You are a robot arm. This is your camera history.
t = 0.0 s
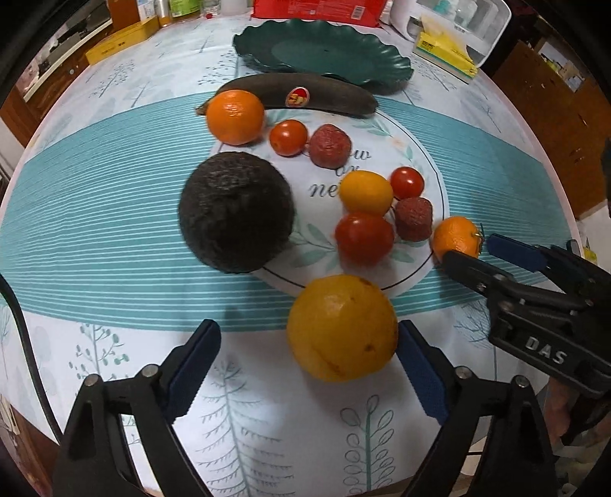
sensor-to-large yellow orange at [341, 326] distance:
9.0 centimetres.
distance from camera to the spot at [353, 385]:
12.8 centimetres.
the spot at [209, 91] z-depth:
18.6 centimetres.
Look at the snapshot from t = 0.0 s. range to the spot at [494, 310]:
7.9 centimetres.
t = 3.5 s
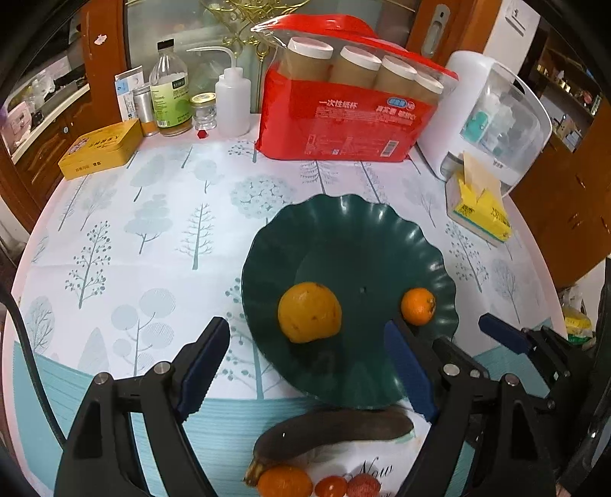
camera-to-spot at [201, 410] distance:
16.6 centimetres.
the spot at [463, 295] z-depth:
27.3 centimetres.
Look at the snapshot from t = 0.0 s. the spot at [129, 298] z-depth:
12.4 centimetres.
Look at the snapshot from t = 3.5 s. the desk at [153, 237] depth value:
24.5 centimetres.
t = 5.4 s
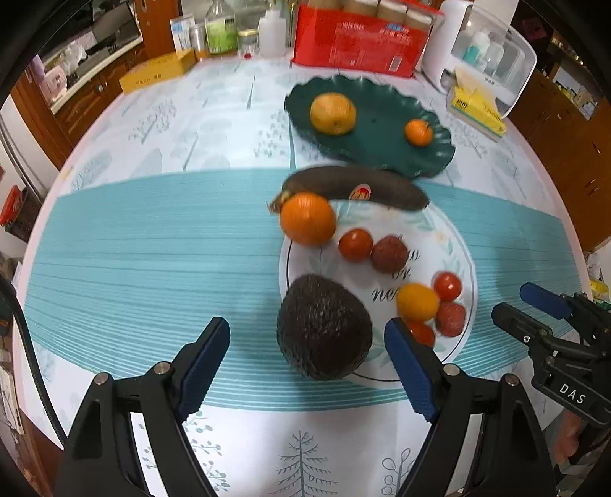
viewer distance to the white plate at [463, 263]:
20.9 centimetres.
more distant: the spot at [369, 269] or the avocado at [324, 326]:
The spot at [369, 269].
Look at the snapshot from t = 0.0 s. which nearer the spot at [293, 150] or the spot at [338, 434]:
The spot at [338, 434].
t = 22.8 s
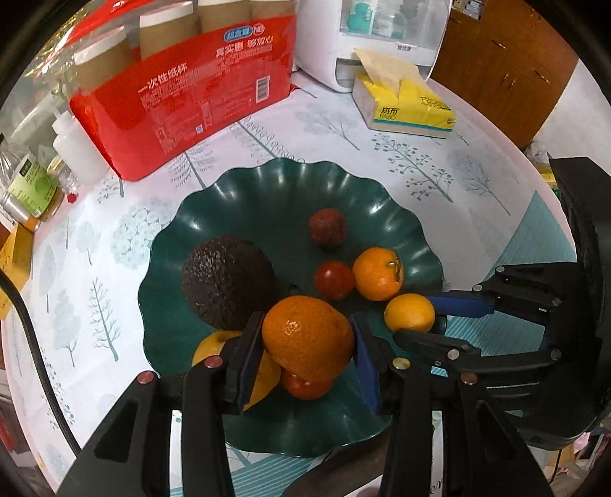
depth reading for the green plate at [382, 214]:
19.7 centimetres.
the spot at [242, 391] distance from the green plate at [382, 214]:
17.8 centimetres.
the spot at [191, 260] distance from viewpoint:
12.9 centimetres.
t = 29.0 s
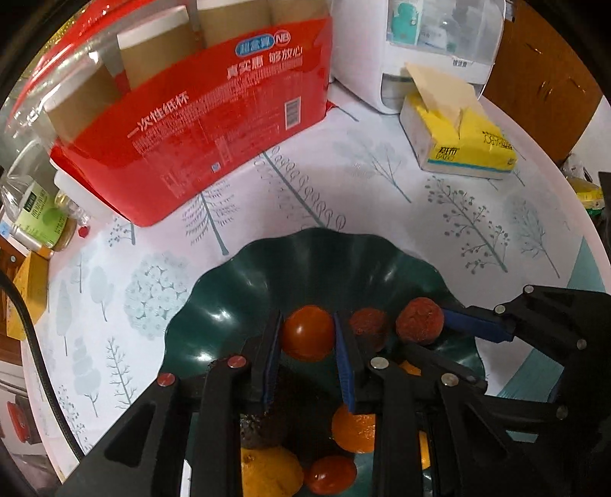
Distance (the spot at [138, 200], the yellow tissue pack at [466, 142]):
33.2 centimetres.
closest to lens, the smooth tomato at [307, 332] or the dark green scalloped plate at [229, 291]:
The smooth tomato.
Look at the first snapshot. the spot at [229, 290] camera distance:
13.6 centimetres.
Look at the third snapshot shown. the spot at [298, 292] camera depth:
14.1 centimetres.
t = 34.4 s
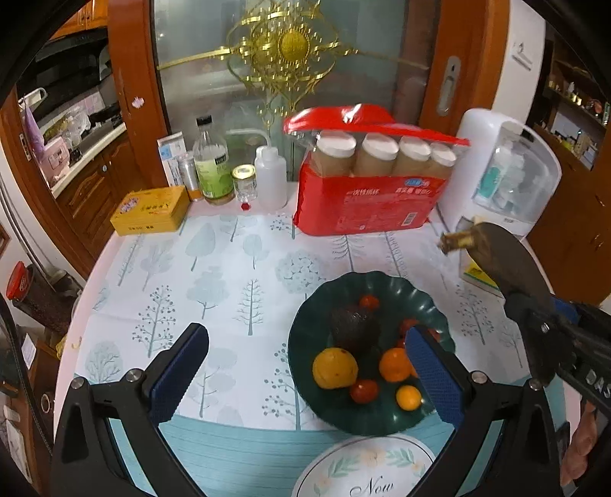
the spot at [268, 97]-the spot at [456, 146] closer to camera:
The spot at [456, 146].
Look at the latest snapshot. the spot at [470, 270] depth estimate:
36.0 centimetres.
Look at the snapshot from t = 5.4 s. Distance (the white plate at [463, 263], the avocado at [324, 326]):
18.4 centimetres.
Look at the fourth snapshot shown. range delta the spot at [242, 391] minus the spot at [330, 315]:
-2.9 centimetres.
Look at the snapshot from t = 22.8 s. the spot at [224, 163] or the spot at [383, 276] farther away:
The spot at [224, 163].
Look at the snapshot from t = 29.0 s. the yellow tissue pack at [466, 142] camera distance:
17.8 centimetres.
